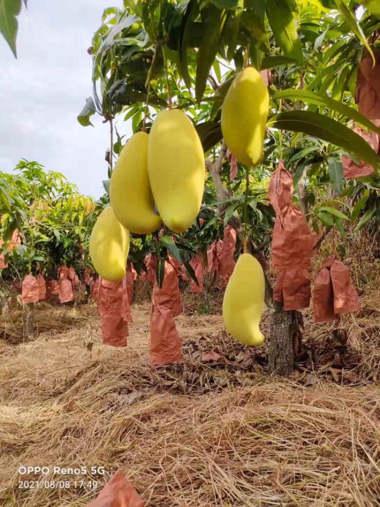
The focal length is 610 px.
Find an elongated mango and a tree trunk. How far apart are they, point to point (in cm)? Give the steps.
Elongated mango: at (176, 168), depth ≈ 82.4 cm
Tree trunk: at (281, 341), depth ≈ 248.3 cm
Difference across the image ≈ 61.4 cm
Depth difference = 248.3 - 82.4 = 165.9 cm
Total distance = √(difference across the image² + depth difference²) = √(61.4² + 165.9²) = 176.9 cm
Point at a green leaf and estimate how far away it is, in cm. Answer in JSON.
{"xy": [208, 49], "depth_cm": 90.4}
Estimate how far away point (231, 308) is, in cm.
93.1
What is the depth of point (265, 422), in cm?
205.9
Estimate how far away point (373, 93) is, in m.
1.121
